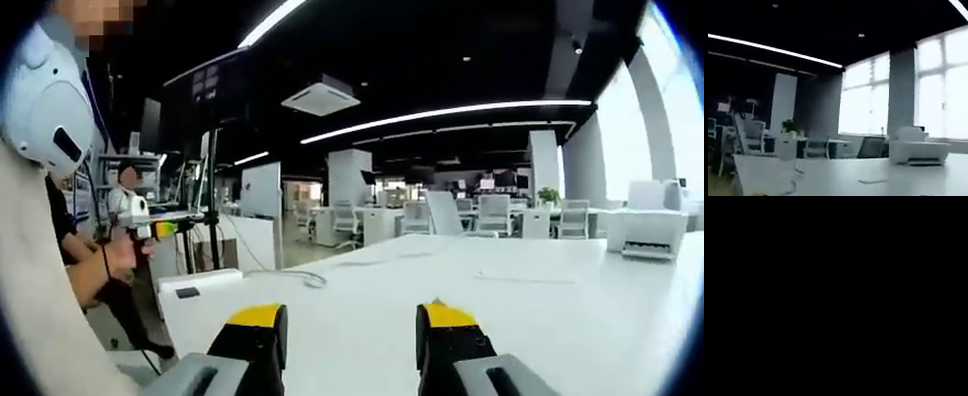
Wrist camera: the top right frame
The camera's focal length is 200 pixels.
- If I'm looking through this camera, how far away is the spot at pixel (949, 44) (feet)?
- Roughly 9.6 ft
- Give me the range from the camera to the printer at (919, 153). Answer in feet.
- Roughly 4.3 ft
- Which object, the spot at pixel (912, 58) or the spot at pixel (842, 166), has more distance to the camera?
- The spot at pixel (912, 58)
- Find the depth of the spot at pixel (958, 56). Answer in feet.
- Roughly 9.1 ft
- How far is the spot at pixel (962, 131) located from the spot at pixel (823, 173) (feet)?
- Roughly 8.4 ft
- How far into the scene is the spot at pixel (944, 103), counting from the camera (feet)?
- Roughly 9.5 ft
